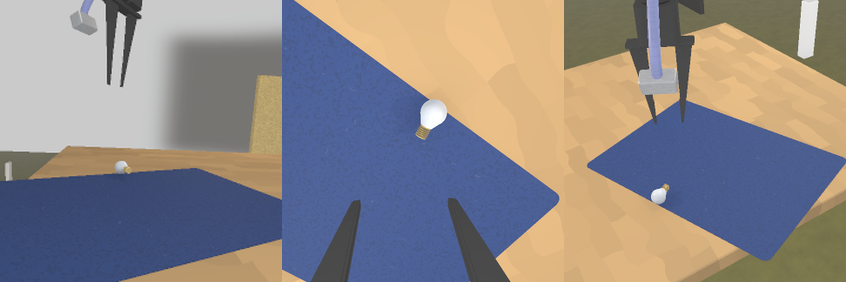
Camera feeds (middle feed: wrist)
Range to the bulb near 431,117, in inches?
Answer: 9.4
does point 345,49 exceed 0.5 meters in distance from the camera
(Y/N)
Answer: N
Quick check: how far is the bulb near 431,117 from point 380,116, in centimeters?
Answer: 5.4
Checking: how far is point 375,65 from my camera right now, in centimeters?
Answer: 24.0
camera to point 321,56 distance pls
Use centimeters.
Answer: 23.2
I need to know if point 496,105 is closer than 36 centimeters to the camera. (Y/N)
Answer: Y
